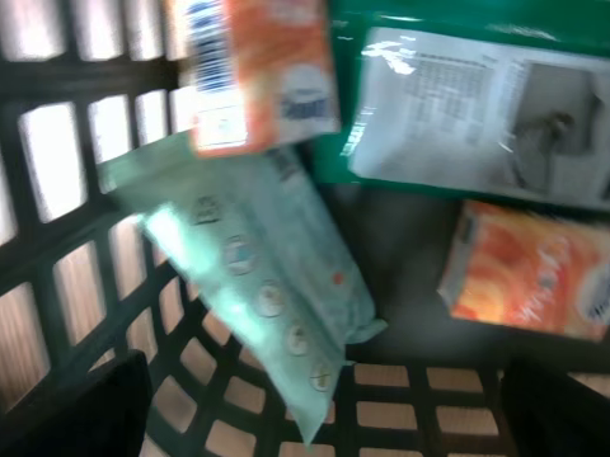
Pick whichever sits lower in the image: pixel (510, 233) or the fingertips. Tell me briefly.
The fingertips are lower in the image.
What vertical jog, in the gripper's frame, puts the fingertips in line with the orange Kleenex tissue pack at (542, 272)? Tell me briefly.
You'd move 2.1 centimetres down.
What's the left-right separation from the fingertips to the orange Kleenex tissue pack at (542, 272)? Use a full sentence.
For the fingers to line up with the orange Kleenex tissue pack at (542, 272), the hand should shift 9.4 centimetres right.
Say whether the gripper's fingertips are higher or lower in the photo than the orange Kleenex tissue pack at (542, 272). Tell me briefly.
In the photo, the gripper's fingertips appear lower than the orange Kleenex tissue pack at (542, 272).
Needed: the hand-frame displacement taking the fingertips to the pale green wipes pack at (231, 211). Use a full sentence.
The gripper-frame move from the fingertips to the pale green wipes pack at (231, 211) is 3.0 centimetres left, 1.6 centimetres up and 5.7 centimetres forward.
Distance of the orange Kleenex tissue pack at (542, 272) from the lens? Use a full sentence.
The range from the camera to the orange Kleenex tissue pack at (542, 272) is 17.5 centimetres.
